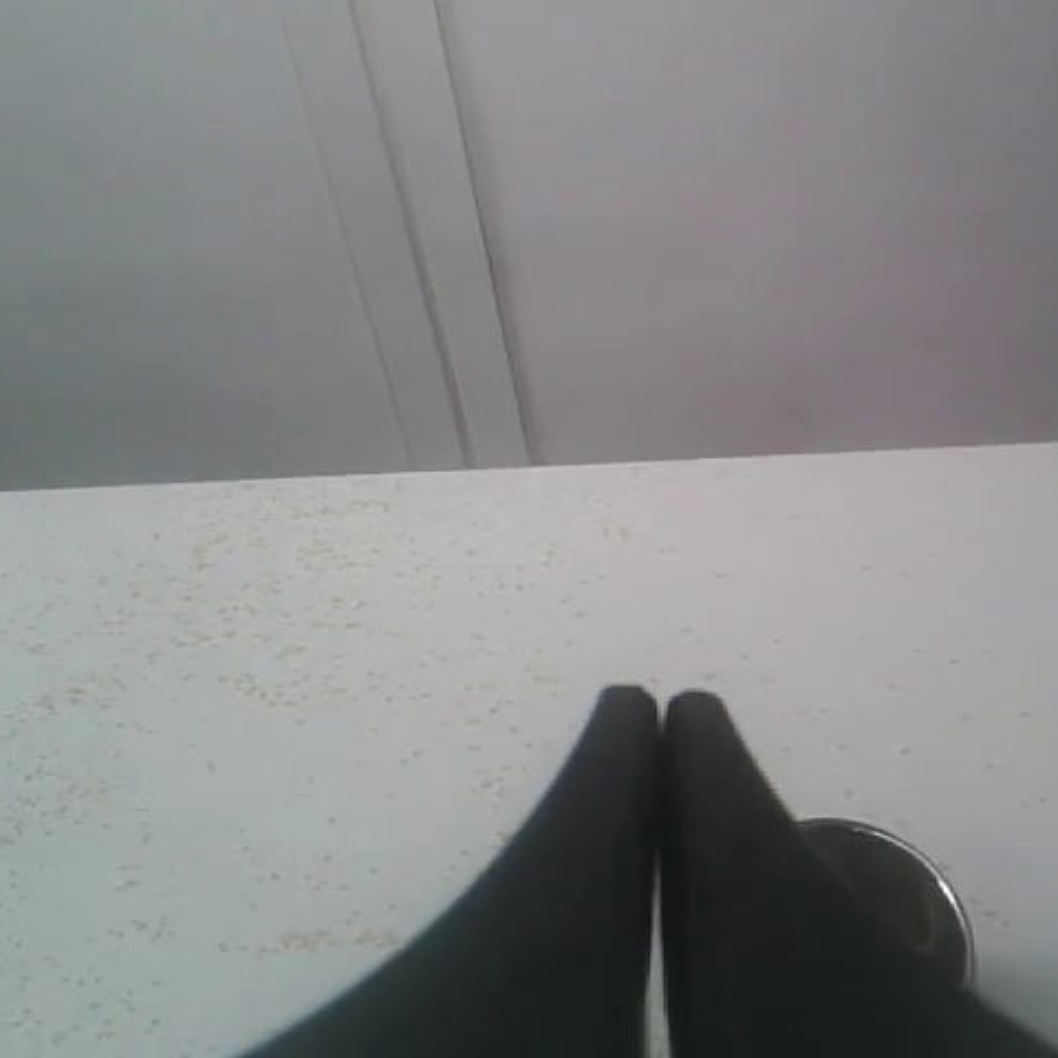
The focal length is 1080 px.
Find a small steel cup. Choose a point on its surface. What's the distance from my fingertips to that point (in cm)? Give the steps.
Where the fingertips would meet: pixel (656, 770), depth ≈ 12.0 cm
Small steel cup: pixel (887, 871), depth ≈ 29.6 cm
Ahead = object depth - fingertip depth = 29.6 - 12.0 = 17.6 cm
Right of the fingertips ≈ 6.2 cm
Down from the fingertips ≈ 7.4 cm
Total distance = sqrt(ahead^2 + right^2 + down^2) = sqrt(17.6^2 + 6.2^2 + 7.4^2) = 20.1 cm
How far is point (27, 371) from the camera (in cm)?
105.8
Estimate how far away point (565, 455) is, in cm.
110.2
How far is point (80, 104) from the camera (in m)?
0.897
